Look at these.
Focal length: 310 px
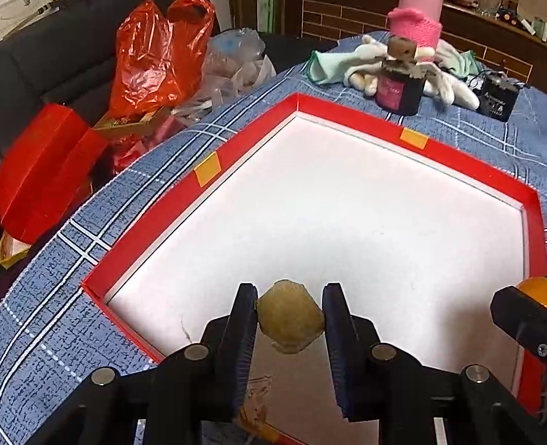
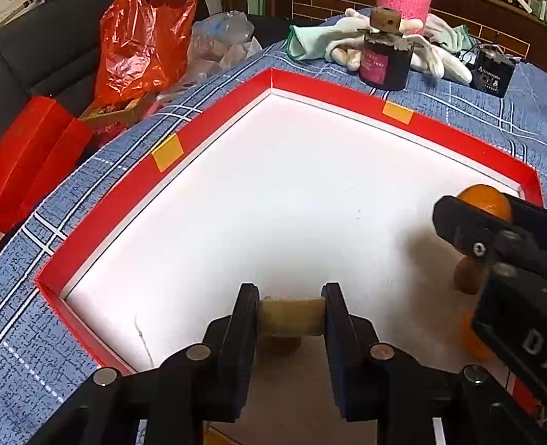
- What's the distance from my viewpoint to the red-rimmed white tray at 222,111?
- Approx. 23.9 centimetres
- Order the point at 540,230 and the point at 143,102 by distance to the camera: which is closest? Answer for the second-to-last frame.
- The point at 540,230
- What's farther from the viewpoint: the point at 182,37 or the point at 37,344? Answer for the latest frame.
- The point at 182,37
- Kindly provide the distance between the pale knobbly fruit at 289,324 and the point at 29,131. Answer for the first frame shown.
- Approx. 84.2 centimetres
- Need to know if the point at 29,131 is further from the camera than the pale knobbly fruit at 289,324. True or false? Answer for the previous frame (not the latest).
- True
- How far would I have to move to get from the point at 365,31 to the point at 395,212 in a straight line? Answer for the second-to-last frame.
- Approx. 110.8 centimetres
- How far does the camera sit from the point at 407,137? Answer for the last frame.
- Approx. 24.2 centimetres
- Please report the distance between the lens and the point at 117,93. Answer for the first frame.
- Approx. 67.9 centimetres
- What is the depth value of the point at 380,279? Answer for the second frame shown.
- Approx. 16.7 centimetres
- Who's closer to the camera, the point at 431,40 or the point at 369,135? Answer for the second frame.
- The point at 369,135
